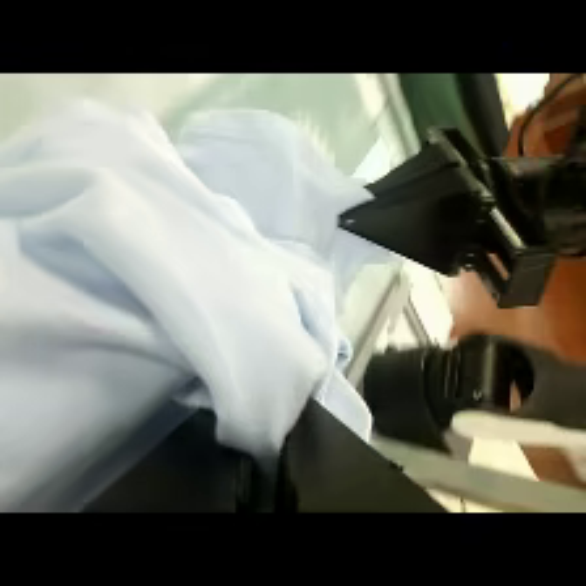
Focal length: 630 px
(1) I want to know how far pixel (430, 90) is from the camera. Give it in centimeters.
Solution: 102 cm
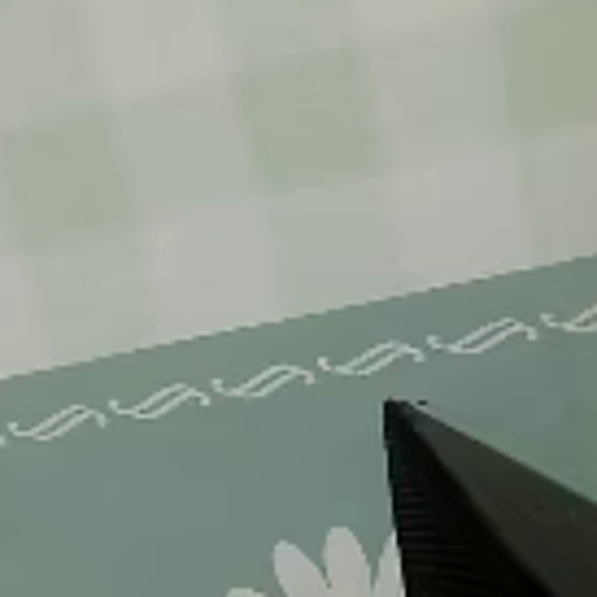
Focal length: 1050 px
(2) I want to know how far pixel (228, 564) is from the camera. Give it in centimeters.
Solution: 35 cm
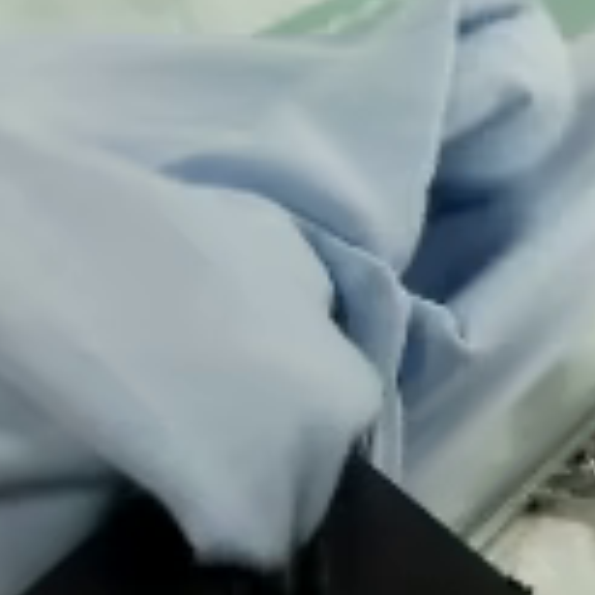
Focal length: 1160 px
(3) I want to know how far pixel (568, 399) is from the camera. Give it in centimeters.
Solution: 73 cm
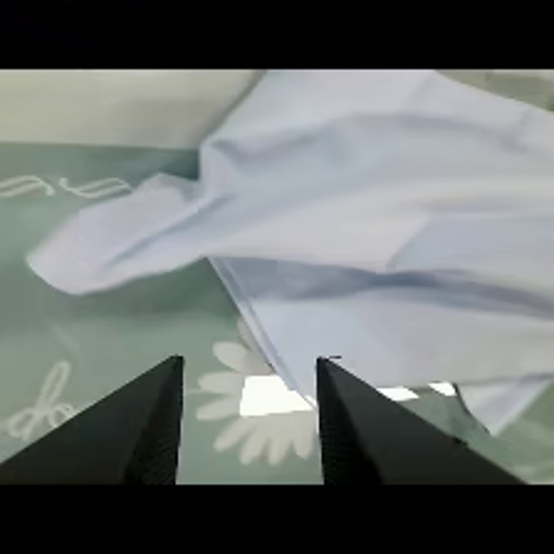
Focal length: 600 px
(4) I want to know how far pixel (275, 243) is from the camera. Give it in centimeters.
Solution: 30 cm
